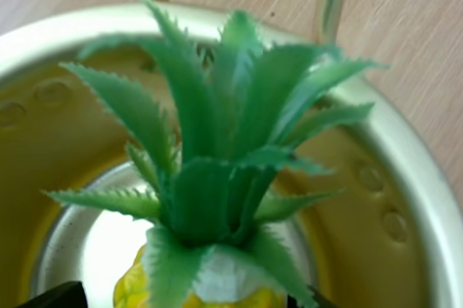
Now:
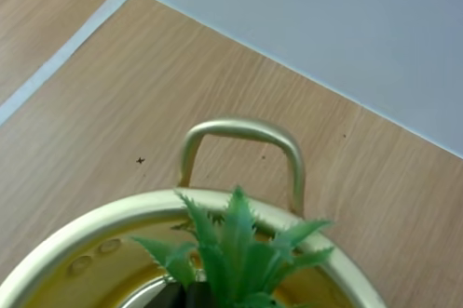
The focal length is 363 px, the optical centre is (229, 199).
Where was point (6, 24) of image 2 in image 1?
out of view
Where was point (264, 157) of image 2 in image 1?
[273, 16]
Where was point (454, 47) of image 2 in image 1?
out of view
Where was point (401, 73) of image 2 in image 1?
out of view
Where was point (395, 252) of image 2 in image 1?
[432, 144]
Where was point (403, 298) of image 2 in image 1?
hidden
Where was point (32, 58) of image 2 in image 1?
out of view
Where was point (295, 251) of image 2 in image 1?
[321, 104]
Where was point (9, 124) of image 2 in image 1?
out of view
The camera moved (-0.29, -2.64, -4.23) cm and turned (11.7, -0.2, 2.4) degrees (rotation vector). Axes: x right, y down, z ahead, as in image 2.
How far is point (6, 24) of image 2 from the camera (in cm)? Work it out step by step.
Match in image 1: out of view, so can't triangulate
Depth by eye ≈ 28.3 cm
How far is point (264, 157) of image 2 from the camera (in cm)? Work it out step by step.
Match in image 1: (273, 16)
Lens distortion: small
With the camera's turn undone = (273, 16) rotated by (-11.7, 0.2, -2.4) degrees = (265, 100)
Shift in y = 100 - 157 = -57 px
Pixels from centre = 100 - 199 = -99 px
Depth = (focal length · move down - pixels from centre · move ahead) / shift = (363 · (-2.64) - (-99) · (-4.23)) / (-57) = (-958.32 - 418.77) / (-57) = -1377.09 / (-57) = 24.2 cm
